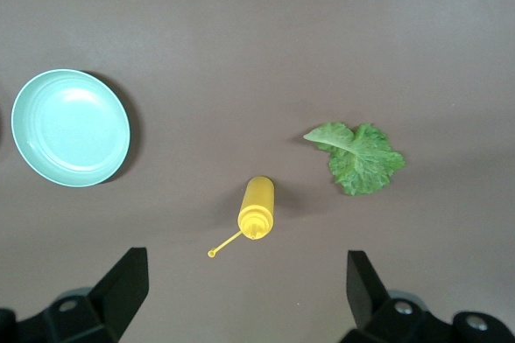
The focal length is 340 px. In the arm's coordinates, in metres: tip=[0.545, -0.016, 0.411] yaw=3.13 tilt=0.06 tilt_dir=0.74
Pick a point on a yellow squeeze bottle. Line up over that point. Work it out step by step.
Yellow squeeze bottle: pixel (257, 205)
Where the gripper would land: (274, 131)
Gap right in the image ≈ -0.020 m
Gap up in the image ≈ -0.080 m
Image right, in the arm's axes = (cos(yaw), sin(yaw)) = (cos(3.13), sin(3.13)) = (-1.000, 0.012)
Image up, in the arm's axes = (-sin(yaw), cos(yaw)) = (-0.012, -1.000)
Move = gap right × image right + gap up × image up = -0.020 × (-1.000, 0.012) + (-0.080) × (-0.012, -1.000) = (0.021, 0.080) m
Goal = tip + move = (0.545, -0.016) + (0.021, 0.080) = (0.566, 0.064) m
Length of the move = √(0.021² + 0.080²) = 0.083 m
Lined up before the move (within 0.02 m)? 0.083 ≥ 0.02, so no
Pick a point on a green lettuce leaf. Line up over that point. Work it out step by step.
Green lettuce leaf: pixel (363, 159)
Where the gripper would land: (274, 131)
Gap right in the image ≈ 0.145 m
Gap up in the image ≈ -0.044 m
Image right, in the arm's axes = (cos(yaw), sin(yaw)) = (cos(3.13), sin(3.13)) = (-1.000, 0.012)
Image up, in the arm's axes = (-sin(yaw), cos(yaw)) = (-0.012, -1.000)
Move = gap right × image right + gap up × image up = 0.145 × (-1.000, 0.012) + (-0.044) × (-0.012, -1.000) = (-0.144, 0.046) m
Goal = tip + move = (0.545, -0.016) + (-0.144, 0.046) = (0.401, 0.030) m
Length of the move = √((-0.144)² + 0.046²) = 0.151 m
Lined up before the move (within 0.02 m)? 0.151 ≥ 0.02, so no
